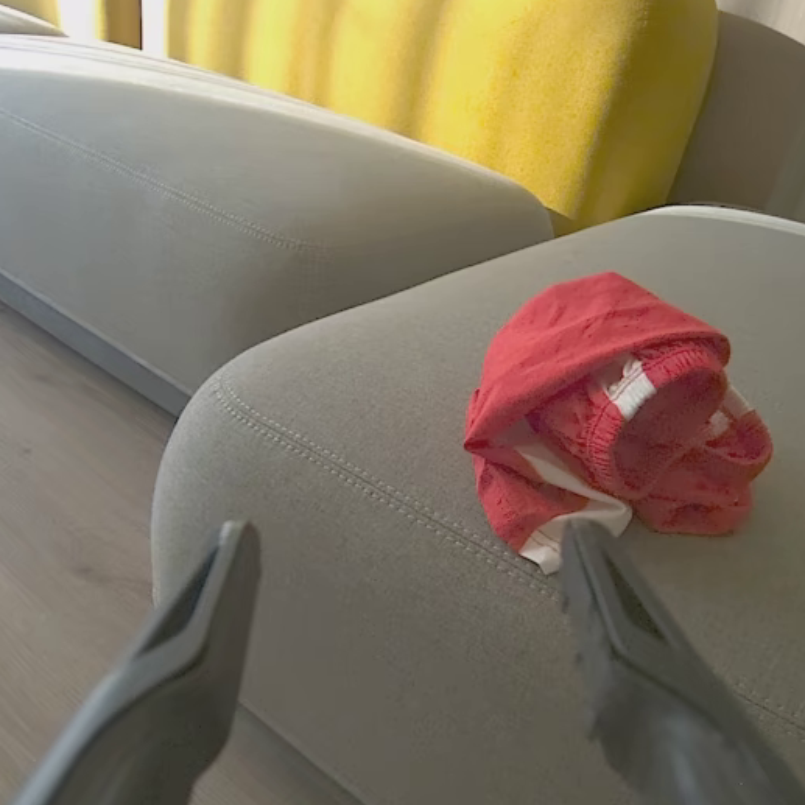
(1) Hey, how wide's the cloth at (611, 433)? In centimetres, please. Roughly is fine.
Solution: 14 cm
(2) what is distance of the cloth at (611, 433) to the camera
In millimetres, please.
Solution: 375 mm
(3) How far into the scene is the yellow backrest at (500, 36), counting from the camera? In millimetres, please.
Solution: 1120 mm
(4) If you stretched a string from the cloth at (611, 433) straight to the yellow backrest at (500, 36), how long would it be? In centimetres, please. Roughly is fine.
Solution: 96 cm
